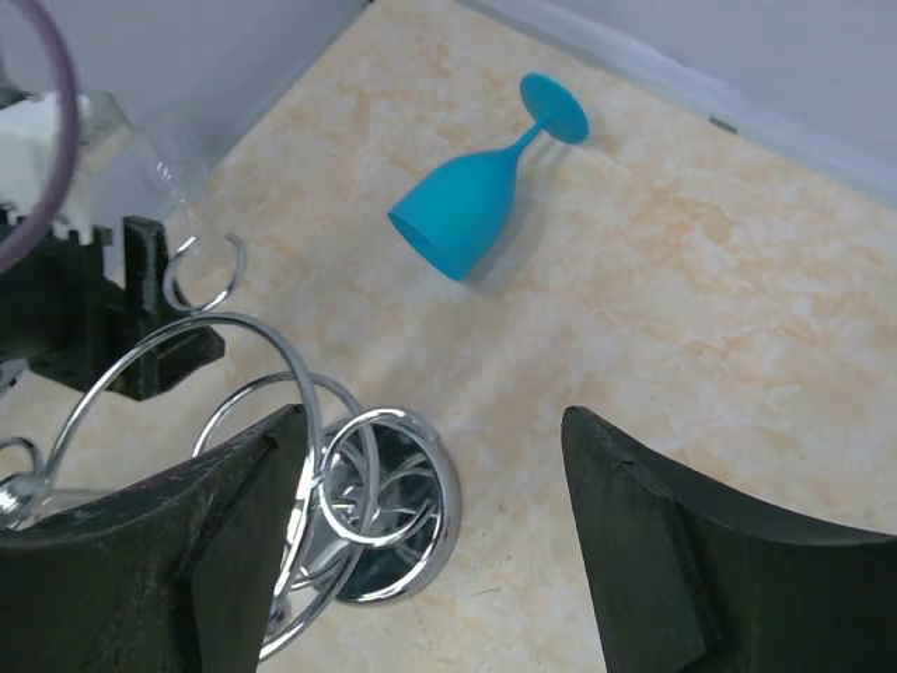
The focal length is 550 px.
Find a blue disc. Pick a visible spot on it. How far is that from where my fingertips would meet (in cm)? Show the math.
Where the fingertips would meet: at (434, 415), depth ≈ 14.9 cm
Blue disc: at (543, 97), depth ≈ 45.9 cm
Ahead = object depth - fingertip depth = 45.9 - 14.9 = 31.0 cm
Right of the fingertips ≈ 8.3 cm
Down from the fingertips ≈ -22.5 cm
Straight-line distance = √(ahead² + right² + down²) = √(31.0² + 8.3² + (-22.5)²) = 39.2 cm
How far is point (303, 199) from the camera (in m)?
0.557
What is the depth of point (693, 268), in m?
0.434
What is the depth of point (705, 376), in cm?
40.7
